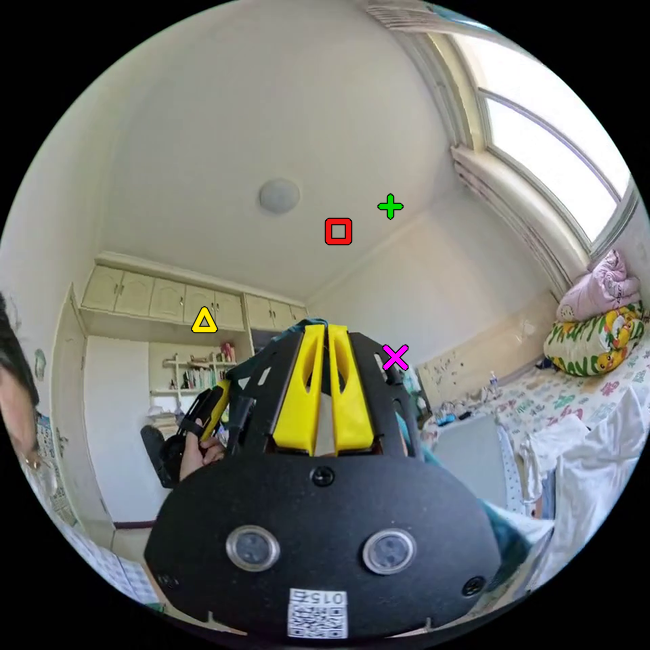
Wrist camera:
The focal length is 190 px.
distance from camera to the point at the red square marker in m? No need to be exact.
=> 3.1
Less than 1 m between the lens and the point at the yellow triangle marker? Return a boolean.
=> False
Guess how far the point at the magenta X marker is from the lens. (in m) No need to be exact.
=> 3.1
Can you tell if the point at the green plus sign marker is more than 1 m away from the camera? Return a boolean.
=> True
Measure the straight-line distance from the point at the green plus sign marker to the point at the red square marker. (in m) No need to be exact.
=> 1.0
